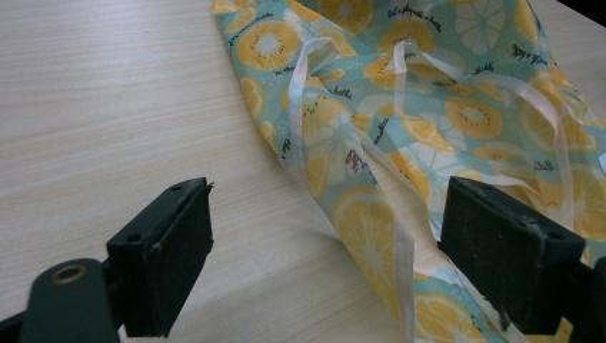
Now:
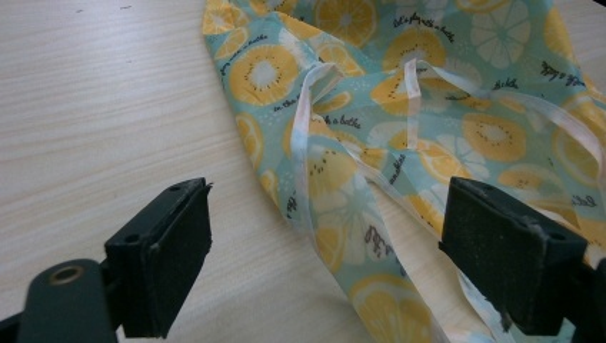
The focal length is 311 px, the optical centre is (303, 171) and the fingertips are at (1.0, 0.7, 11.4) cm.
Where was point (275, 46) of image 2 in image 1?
[279, 23]
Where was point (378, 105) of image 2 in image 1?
[368, 78]
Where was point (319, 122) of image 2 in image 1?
[314, 80]
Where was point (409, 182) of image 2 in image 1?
[391, 140]
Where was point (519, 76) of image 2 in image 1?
[495, 59]
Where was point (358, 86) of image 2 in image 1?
[352, 64]
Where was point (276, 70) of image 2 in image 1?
[279, 43]
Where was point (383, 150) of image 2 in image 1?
[370, 114]
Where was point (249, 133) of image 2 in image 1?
[252, 91]
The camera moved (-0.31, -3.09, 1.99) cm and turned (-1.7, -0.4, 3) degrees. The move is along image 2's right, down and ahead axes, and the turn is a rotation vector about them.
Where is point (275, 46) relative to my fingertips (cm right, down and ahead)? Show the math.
Match in image 1: (279, 23)
Lens distortion: small
With the camera's turn undone = (279, 23) rotated by (1.7, 0.4, -3) degrees = (273, 13)
Disparity in y = 13 − 46 = -33 px
Pixels from centre = 13 − 171 = -158 px
Depth = (focal length × move down − pixels from centre × move ahead) ÷ disparity = (311 × (-3.09) − (-158) × 1.99) ÷ (-33) = (-960.99 − (-314.42)) ÷ (-33) = -646.57 ÷ (-33) = 19.6 cm
Right of the camera = (x − centre x) × depth ÷ focal length = (275 − 303) × 19.6 ÷ 311 = -1.8 cm
Down from the camera = (y − centre y) × depth ÷ focal length = (46 − 171) × 19.6 ÷ 311 = -7.9 cm
Offset = (right, down, depth) − fingertips = (-1.8, -7.9, 19.6) − (1.0, 0.7, 11.4) = (-2.8, -8.6, 8.2) cm
Between the fingers? no
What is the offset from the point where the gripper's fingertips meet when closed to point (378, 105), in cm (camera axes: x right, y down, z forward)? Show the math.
Match in image 1: (368, 78)
Lens distortion: small
With the camera's turn undone = (368, 78) rotated by (1.7, 0.4, -3) degrees = (366, 64)
Disparity in y = 64 − 105 = -41 px
Pixels from centre = 64 − 171 = -107 px
Depth = (focal length × move down − pixels from centre × move ahead) ÷ disparity = (311 × (-3.09) − (-107) × 1.99) ÷ (-41) = (-960.99 − (-212.93)) ÷ (-41) = -748.06 ÷ (-41) = 18.2 cm
Right of the camera = (x − centre x) × depth ÷ focal length = (378 − 303) × 18.2 ÷ 311 = 4.4 cm
Down from the camera = (y − centre y) × depth ÷ focal length = (105 − 171) × 18.2 ÷ 311 = -3.9 cm
Offset = (right, down, depth) − fingertips = (4.4, -3.9, 18.2) − (1.0, 0.7, 11.4) = (3.4, -4.6, 6.8) cm
Between the fingers? no
